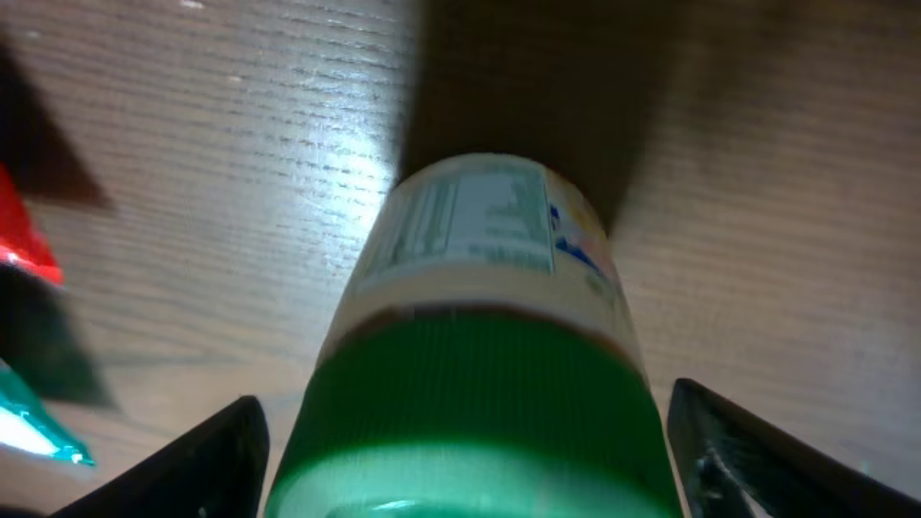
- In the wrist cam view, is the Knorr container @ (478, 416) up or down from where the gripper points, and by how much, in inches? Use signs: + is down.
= -1.0
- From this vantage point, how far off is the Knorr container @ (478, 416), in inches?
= 2.5
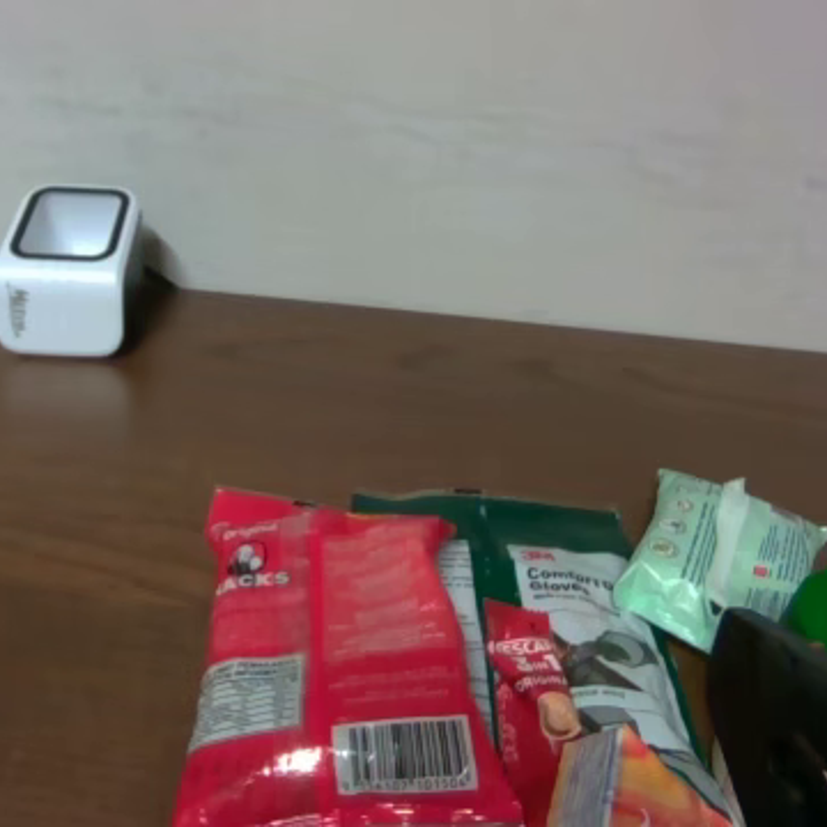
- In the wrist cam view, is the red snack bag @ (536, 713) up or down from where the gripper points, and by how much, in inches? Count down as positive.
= 5.3
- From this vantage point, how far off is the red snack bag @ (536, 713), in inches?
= 10.3
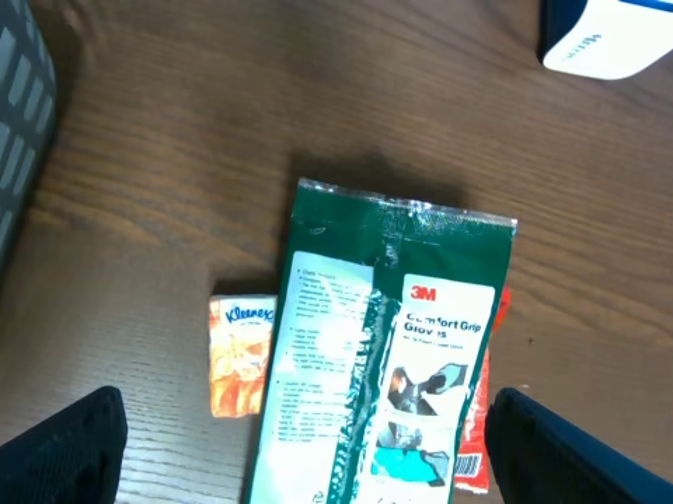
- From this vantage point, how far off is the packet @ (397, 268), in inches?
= 11.1
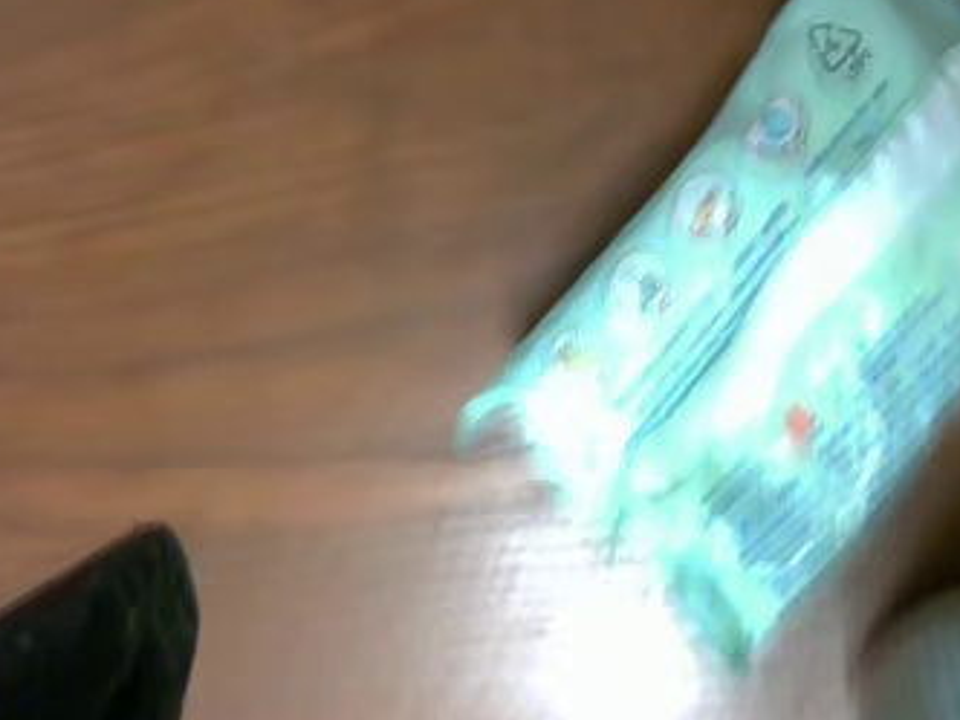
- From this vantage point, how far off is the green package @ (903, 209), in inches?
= 6.2
